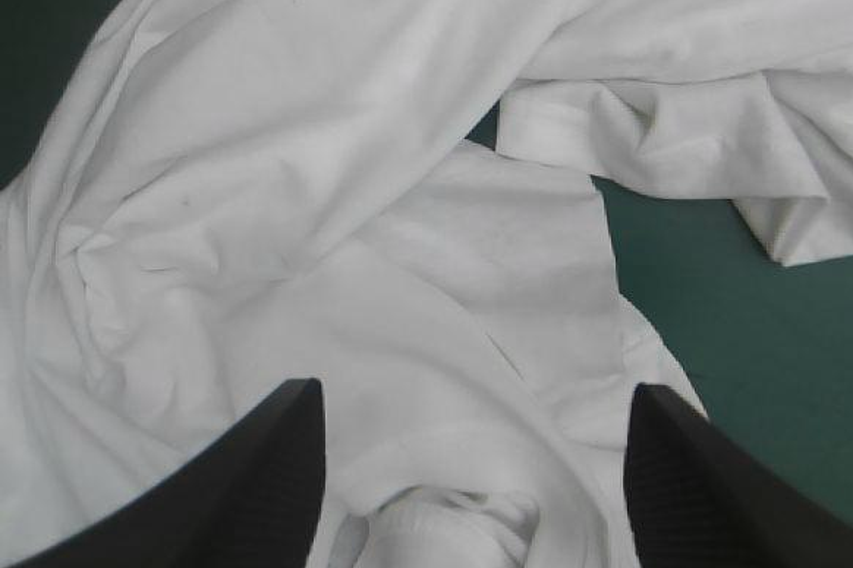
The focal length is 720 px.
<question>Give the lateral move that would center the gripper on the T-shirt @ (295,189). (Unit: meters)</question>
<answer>0.062m to the left</answer>
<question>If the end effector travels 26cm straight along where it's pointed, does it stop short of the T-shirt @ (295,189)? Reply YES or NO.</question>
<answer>NO</answer>
